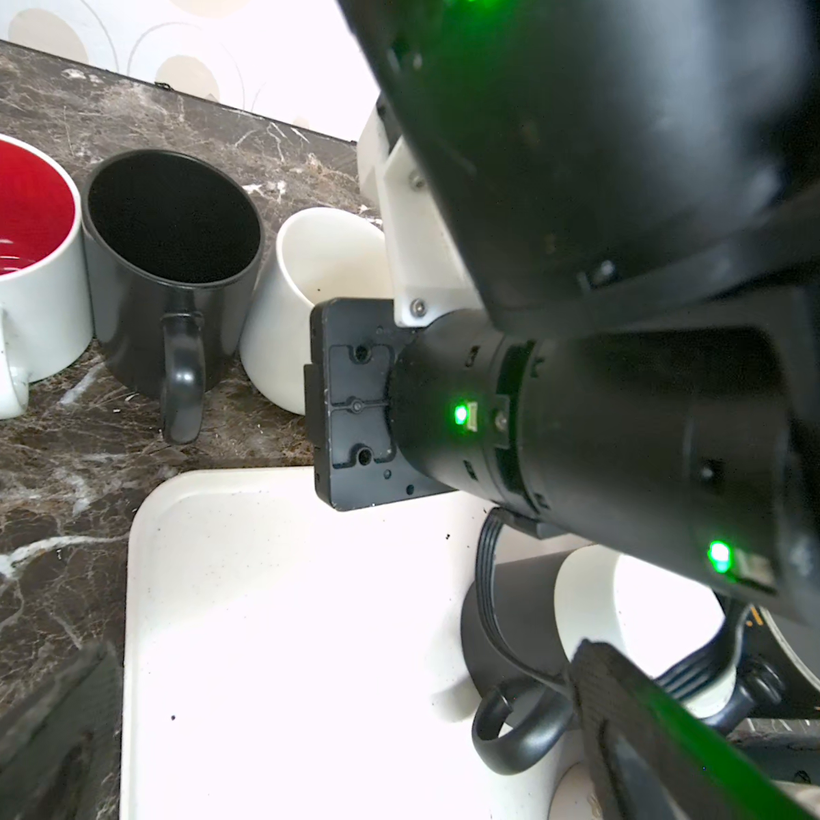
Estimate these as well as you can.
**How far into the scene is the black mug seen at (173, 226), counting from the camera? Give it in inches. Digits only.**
10.0

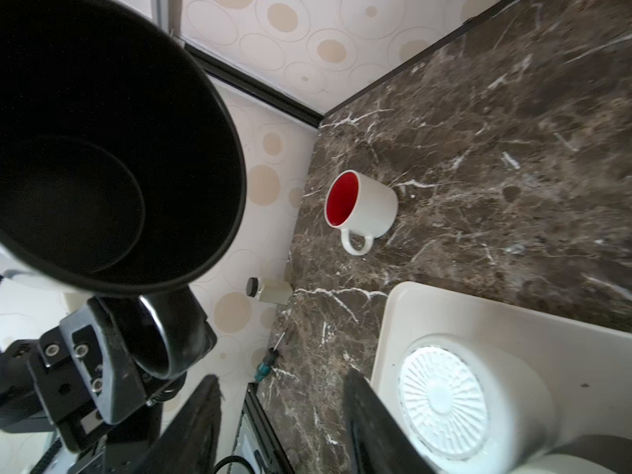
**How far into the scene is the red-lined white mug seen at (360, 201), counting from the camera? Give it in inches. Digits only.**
14.6

